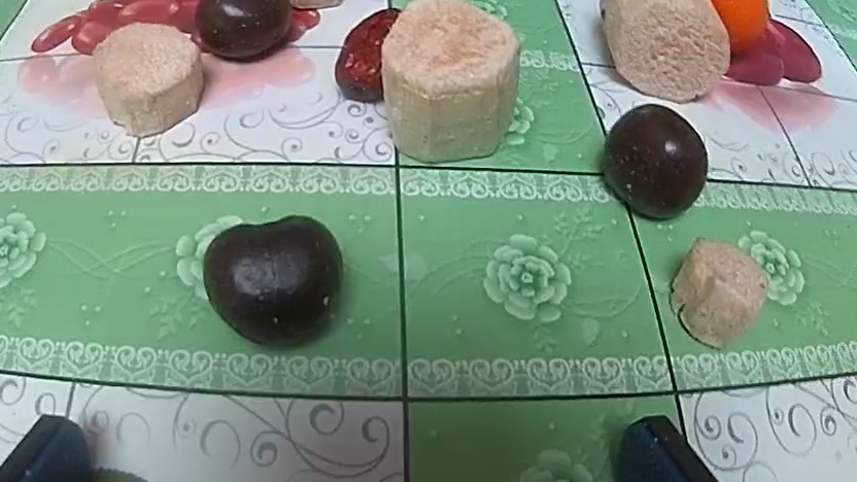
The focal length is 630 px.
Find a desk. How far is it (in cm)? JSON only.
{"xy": [464, 250], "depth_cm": 14.0}
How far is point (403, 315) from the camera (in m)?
0.130
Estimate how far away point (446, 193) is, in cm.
15.0
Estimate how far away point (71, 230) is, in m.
0.143
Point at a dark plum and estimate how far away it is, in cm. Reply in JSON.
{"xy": [273, 278], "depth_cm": 11.4}
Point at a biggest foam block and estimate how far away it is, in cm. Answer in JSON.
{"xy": [449, 92], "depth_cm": 13.2}
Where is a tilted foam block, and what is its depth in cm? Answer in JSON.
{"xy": [665, 28], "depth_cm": 15.6}
